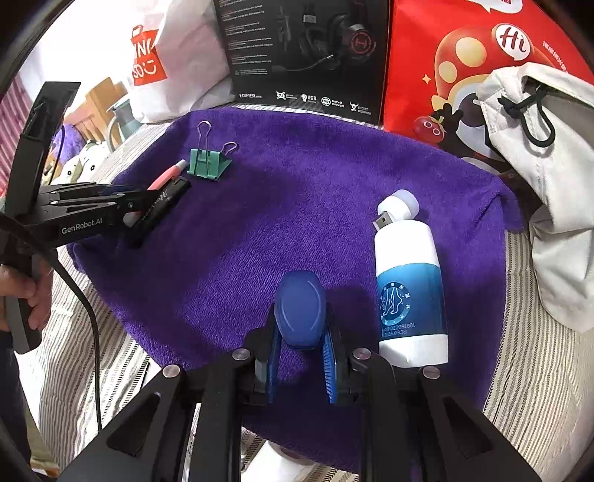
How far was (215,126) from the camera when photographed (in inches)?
8.30

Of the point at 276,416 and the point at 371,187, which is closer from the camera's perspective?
the point at 276,416

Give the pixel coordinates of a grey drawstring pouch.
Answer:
(538,155)

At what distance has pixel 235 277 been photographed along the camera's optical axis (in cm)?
14.4

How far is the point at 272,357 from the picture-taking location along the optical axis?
0.258 ft

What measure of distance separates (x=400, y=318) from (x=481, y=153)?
0.645 feet

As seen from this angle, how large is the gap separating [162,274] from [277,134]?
0.520ft

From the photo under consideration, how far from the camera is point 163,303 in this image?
0.452 feet

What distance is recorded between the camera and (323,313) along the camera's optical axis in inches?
3.65

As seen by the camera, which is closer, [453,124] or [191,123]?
[453,124]

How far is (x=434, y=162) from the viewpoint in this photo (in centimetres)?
14.6

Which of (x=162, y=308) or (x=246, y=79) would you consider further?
(x=246, y=79)

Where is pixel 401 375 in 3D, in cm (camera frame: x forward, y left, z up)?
(6.9, -3.6, -4.5)

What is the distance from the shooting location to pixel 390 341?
0.303 feet

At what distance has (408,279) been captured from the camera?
0.10 m

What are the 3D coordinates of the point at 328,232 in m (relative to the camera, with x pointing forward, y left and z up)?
(0.153, -0.018, 0.013)

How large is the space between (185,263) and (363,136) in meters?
0.17

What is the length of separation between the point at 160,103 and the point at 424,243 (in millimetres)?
388
